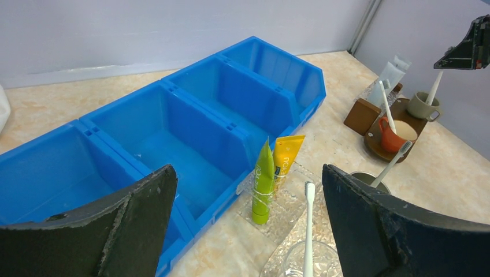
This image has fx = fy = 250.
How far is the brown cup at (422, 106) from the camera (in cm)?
61.8
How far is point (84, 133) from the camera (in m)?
0.348
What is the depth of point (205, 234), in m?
0.394
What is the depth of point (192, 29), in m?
0.663
